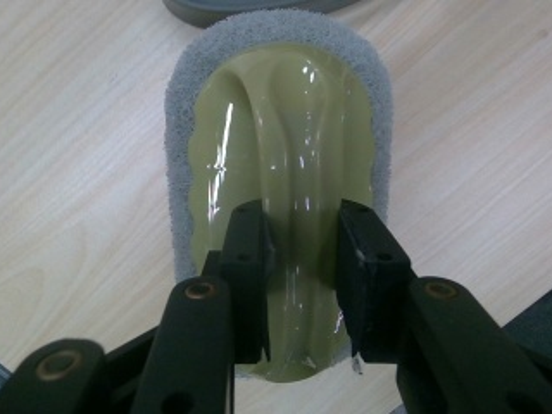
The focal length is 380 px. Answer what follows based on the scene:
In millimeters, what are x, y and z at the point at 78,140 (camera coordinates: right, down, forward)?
(-118, -40, 220)

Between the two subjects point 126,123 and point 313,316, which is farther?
point 126,123

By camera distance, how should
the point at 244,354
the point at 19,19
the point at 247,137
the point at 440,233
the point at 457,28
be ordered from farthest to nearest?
the point at 440,233
the point at 457,28
the point at 19,19
the point at 247,137
the point at 244,354

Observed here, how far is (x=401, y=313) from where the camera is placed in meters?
0.08

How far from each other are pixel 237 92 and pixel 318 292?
0.188 feet

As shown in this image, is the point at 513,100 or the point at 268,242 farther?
the point at 513,100

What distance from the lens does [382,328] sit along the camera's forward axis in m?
0.08

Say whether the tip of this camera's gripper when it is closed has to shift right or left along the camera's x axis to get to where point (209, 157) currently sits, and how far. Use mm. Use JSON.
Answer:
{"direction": "left", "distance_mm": 25}

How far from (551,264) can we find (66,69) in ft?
1.13

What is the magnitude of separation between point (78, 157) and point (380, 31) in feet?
0.64

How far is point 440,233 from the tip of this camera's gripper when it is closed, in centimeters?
17.9

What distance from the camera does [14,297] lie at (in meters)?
0.24

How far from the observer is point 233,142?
102 millimetres

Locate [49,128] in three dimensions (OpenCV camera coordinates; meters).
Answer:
(-0.135, -0.047, 0.217)

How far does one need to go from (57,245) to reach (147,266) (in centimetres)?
5.7

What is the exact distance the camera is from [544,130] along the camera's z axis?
0.25 m

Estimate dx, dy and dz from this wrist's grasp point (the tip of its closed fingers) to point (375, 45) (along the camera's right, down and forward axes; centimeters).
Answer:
(5.3, -10.4, 11.2)

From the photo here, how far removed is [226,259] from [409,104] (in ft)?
0.66

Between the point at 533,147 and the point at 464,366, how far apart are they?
0.822ft

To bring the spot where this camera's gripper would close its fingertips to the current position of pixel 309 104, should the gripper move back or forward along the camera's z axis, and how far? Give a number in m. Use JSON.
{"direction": "back", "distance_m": 0.019}

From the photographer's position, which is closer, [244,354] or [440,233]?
[244,354]

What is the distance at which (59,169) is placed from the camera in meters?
0.22

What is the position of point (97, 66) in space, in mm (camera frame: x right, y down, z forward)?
(-103, -81, 212)

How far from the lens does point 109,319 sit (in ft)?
0.81

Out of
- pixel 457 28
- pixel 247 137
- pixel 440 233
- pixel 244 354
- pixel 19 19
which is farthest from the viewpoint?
pixel 440 233

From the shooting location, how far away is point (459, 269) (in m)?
0.27

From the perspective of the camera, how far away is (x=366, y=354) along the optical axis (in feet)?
0.27
